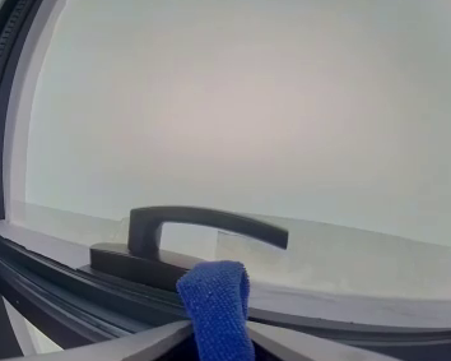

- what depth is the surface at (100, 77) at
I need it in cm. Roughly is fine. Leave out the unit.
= 21
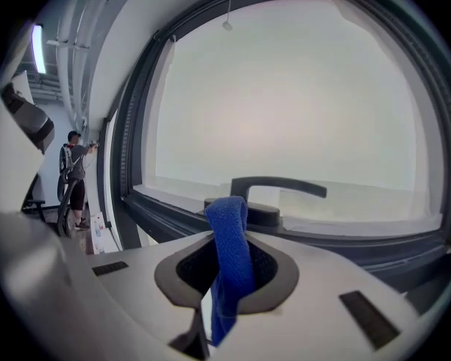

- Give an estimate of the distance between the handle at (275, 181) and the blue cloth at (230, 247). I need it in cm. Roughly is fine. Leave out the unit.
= 9
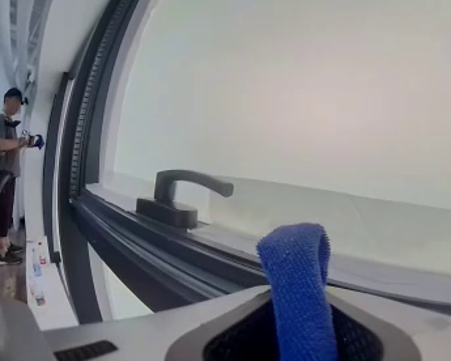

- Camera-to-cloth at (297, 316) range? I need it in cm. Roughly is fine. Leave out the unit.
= 7
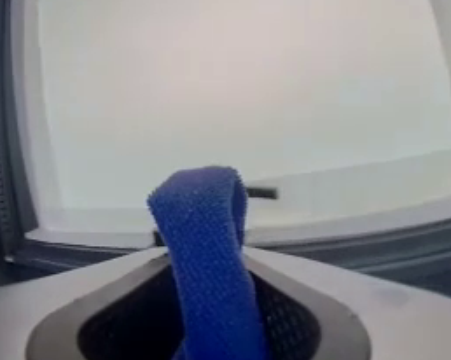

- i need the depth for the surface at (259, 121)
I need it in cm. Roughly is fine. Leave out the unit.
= 30
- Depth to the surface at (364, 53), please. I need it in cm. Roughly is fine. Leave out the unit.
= 24
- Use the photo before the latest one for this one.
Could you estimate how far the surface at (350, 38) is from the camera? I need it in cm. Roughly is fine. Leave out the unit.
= 14
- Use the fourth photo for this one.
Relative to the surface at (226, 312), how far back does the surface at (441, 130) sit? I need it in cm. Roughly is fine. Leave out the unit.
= 15
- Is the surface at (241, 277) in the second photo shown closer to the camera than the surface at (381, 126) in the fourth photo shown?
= yes
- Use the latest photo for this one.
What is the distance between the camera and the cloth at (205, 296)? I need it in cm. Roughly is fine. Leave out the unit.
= 8
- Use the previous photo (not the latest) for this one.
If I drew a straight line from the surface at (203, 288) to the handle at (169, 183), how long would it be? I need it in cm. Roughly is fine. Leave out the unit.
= 15
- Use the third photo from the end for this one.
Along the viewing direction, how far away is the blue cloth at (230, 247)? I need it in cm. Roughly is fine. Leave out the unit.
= 8
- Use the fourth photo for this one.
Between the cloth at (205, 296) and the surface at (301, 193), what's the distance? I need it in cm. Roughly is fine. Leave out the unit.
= 24
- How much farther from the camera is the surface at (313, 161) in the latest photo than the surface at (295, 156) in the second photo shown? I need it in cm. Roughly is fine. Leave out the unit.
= 15
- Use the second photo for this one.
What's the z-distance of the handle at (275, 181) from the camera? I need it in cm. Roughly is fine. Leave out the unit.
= 13
